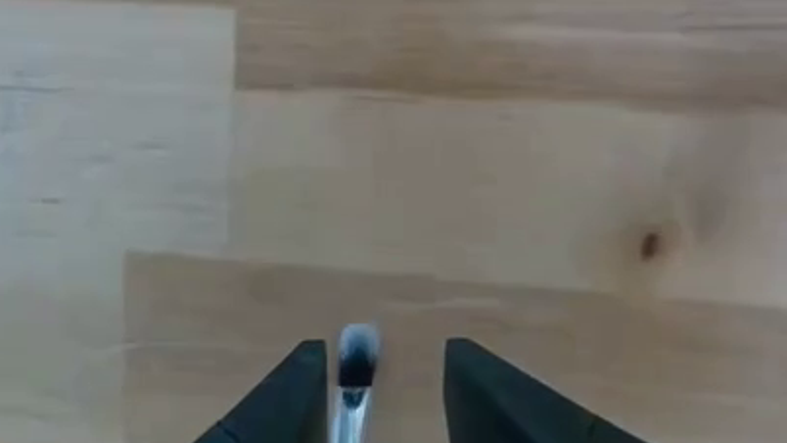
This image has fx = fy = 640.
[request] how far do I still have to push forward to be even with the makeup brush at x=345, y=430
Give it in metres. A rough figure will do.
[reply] 0.01
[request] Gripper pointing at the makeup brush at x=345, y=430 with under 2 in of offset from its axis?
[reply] Yes
